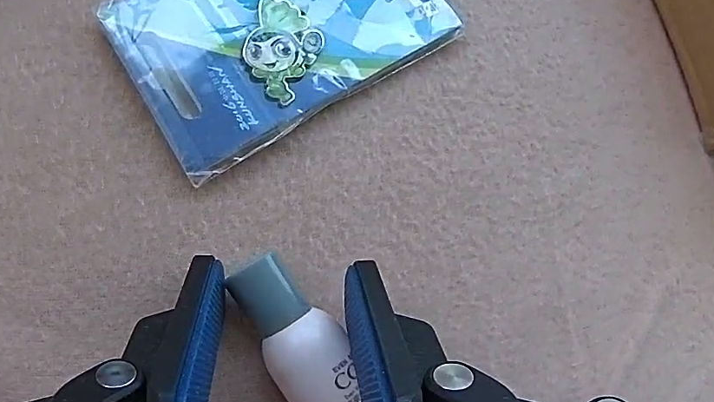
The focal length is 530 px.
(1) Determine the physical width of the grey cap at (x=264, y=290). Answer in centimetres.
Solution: roughly 1.3 cm
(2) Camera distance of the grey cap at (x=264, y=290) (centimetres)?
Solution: The camera is 12.0 cm from the grey cap at (x=264, y=290).
